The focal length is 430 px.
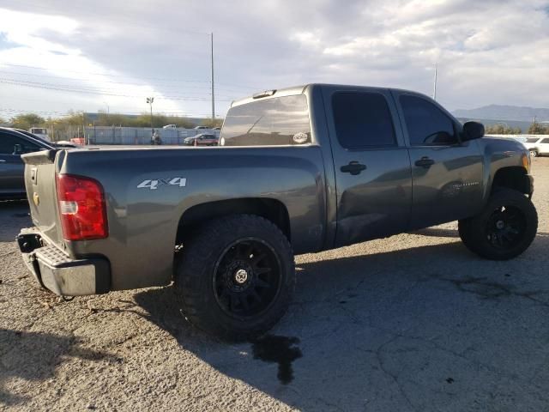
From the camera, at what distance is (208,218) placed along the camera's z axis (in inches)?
132

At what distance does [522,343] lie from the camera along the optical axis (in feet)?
10.6

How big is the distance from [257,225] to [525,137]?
36.9 meters

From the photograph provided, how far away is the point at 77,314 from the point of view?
376 cm

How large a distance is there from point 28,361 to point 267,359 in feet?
5.38

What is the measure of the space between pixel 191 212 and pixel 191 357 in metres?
1.03

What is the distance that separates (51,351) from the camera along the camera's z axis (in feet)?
10.2

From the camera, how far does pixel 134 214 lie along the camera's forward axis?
2.83 m

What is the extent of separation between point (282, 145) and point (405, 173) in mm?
1271

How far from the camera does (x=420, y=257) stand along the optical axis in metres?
5.50

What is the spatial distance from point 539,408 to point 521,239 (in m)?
3.19

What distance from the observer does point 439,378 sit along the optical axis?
2.77 meters

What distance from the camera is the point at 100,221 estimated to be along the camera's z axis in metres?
2.75

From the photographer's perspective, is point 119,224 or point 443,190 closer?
point 119,224

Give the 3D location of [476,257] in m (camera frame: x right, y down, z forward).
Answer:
(2.48, 0.64, 5.34)

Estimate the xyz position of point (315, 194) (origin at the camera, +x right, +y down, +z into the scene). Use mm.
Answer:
(339, -96, 3607)

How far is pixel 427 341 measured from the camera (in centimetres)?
326

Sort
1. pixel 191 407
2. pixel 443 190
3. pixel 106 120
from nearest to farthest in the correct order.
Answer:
pixel 191 407, pixel 443 190, pixel 106 120

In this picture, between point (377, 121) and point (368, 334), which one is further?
point (377, 121)

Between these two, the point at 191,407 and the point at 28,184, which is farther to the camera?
the point at 28,184

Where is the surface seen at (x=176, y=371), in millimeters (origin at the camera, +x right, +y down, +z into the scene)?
(-652, 1097, 2883)

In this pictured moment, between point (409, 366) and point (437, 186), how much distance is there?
2.21 m

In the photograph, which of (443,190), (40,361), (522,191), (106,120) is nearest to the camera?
(40,361)
